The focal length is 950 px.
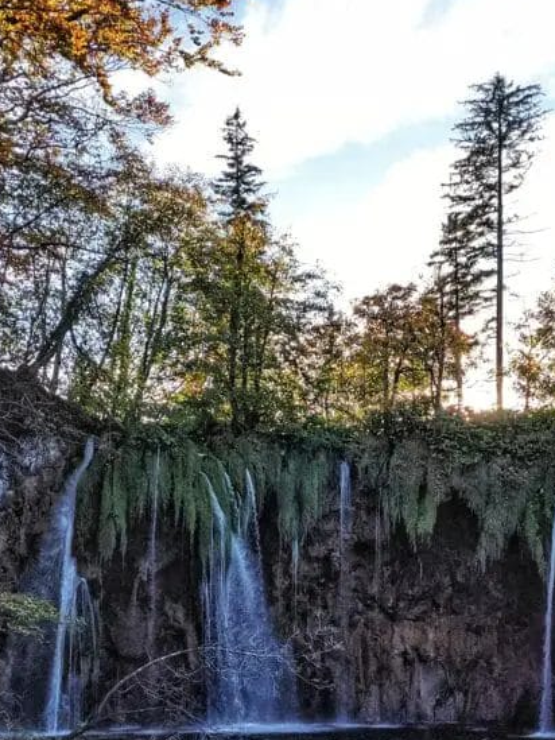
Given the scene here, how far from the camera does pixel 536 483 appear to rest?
18.6m

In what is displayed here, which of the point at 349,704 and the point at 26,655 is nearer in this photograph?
the point at 26,655

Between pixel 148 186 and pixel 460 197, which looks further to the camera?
pixel 460 197

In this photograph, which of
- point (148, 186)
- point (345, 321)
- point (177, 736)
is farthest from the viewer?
point (345, 321)

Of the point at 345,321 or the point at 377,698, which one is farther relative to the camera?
the point at 345,321

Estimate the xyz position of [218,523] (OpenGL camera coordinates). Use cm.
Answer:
(-106, -280, -1806)

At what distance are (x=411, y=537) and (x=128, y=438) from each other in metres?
5.92

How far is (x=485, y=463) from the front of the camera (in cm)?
1896

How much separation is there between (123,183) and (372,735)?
390 inches

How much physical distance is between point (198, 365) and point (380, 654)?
939 centimetres

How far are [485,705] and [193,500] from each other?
6.87 m

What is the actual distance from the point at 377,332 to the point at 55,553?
63.8 ft

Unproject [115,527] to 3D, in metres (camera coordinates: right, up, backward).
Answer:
(-2.84, -2.73, -17.31)

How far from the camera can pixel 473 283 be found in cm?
3340

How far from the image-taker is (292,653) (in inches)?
734

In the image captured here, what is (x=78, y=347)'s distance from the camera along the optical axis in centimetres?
1740

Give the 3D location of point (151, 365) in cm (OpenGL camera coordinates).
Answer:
(-330, 15, -2539)

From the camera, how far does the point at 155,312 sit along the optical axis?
26.3 meters

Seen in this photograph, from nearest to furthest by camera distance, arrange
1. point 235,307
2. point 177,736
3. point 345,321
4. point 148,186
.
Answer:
point 177,736, point 148,186, point 235,307, point 345,321

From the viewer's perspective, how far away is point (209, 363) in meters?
25.7

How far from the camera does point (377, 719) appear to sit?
61.4 feet

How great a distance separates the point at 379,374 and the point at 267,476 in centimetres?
1640

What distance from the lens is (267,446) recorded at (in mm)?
18745
